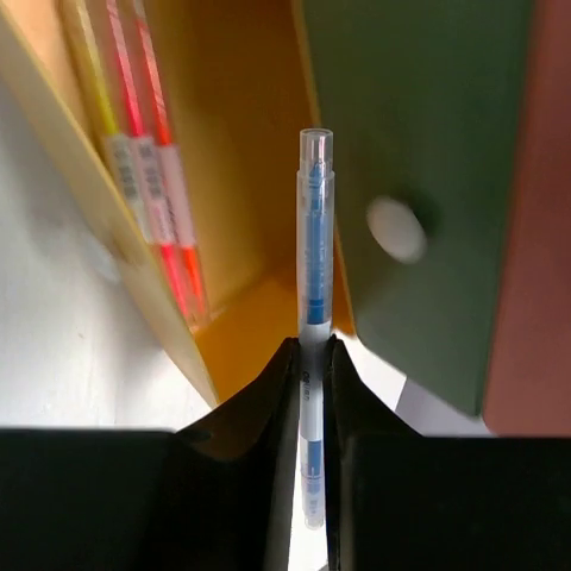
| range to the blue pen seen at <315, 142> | 11 centimeters |
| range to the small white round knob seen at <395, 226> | 15 centimeters |
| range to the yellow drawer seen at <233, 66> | 20 centimeters |
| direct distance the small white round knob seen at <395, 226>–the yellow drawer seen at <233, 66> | 11 centimeters |
